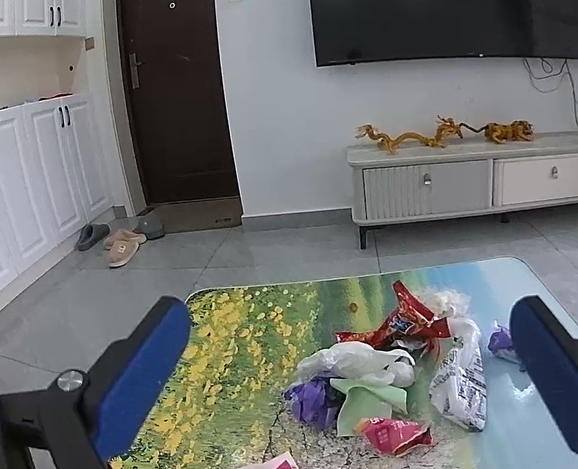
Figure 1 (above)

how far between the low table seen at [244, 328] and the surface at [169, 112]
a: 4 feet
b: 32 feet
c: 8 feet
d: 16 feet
c

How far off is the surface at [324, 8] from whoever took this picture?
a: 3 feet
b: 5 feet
b

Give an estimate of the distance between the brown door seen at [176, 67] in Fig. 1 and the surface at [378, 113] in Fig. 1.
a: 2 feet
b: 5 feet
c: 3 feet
b

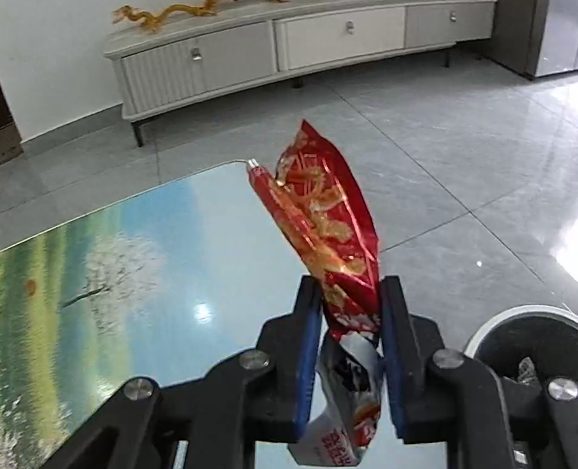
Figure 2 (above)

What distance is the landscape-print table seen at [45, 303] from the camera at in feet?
1 foot.

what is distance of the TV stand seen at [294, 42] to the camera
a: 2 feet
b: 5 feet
b

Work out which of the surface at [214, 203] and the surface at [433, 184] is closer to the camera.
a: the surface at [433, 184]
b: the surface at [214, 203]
b

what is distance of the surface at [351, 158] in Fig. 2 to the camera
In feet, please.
4 feet.

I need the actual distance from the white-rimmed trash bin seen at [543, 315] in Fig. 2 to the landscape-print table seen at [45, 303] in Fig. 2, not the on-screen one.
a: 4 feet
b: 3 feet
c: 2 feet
c

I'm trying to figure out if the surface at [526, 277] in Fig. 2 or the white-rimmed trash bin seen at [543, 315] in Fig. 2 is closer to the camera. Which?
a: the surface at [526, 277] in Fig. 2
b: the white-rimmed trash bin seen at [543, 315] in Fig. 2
b

